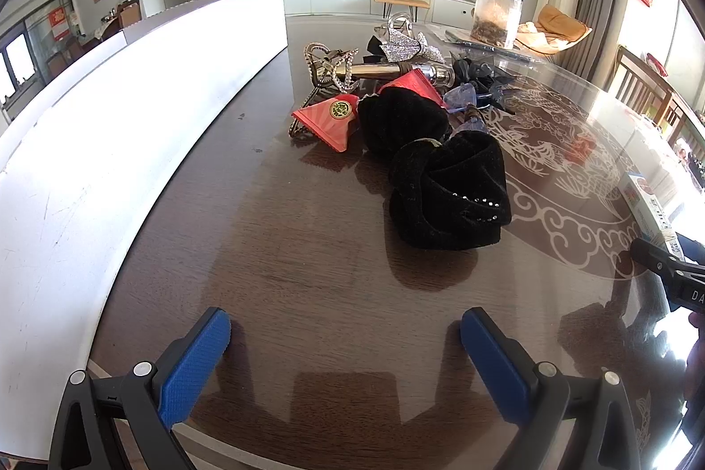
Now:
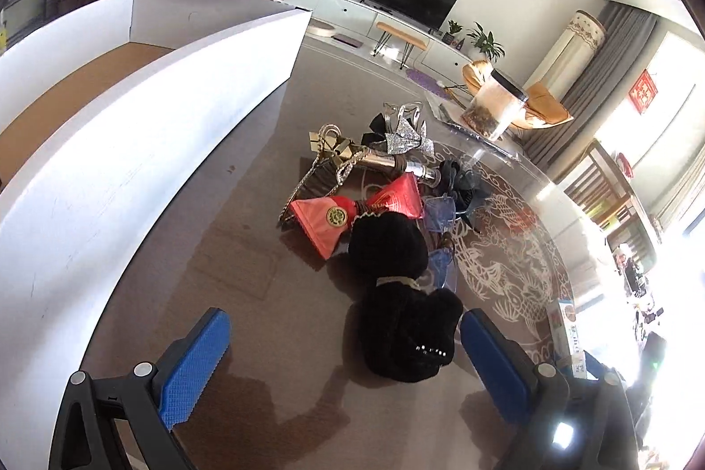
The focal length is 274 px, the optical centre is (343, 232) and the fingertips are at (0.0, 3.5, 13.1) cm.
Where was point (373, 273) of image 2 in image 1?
[391, 151]
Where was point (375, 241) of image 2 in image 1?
[383, 118]
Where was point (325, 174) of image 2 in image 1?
[329, 90]
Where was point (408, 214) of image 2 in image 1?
[417, 92]
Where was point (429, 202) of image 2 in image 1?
[449, 95]
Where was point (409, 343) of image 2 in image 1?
[442, 192]
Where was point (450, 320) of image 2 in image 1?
[486, 164]
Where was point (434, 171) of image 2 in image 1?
[446, 70]
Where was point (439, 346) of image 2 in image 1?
[486, 195]
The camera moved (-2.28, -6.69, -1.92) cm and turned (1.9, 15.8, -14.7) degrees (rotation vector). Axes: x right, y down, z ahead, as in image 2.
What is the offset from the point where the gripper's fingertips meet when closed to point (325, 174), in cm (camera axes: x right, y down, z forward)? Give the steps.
Same point in image 1: (329, 90)
Lens distortion: too large to triangulate
Estimated depth ≈ 21.6 cm
Right of the camera = (x − centre x) × depth / focal length = (325 − 343) × 21.6 / 274 = -1.4 cm
Down from the camera = (y − centre y) × depth / focal length = (174 − 232) × 21.6 / 274 = -4.6 cm
From the fingertips = (right, down, depth) − fingertips = (-1.4, -4.6, 21.6) − (0.0, 3.5, 13.1) = (-1.4, -8.1, 8.5) cm
Between the fingers? no
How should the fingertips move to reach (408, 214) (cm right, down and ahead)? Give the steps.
Same point in image 1: (417, 92)
Lens distortion: too large to triangulate
Estimated depth ≈ 21.8 cm
Right of the camera = (x − centre x) × depth / focal length = (408 − 343) × 21.8 / 274 = 5.2 cm
Down from the camera = (y − centre y) × depth / focal length = (214 − 232) × 21.8 / 274 = -1.4 cm
From the fingertips = (right, down, depth) − fingertips = (5.2, -1.4, 21.8) − (0.0, 3.5, 13.1) = (5.2, -4.9, 8.7) cm
Between the fingers? no
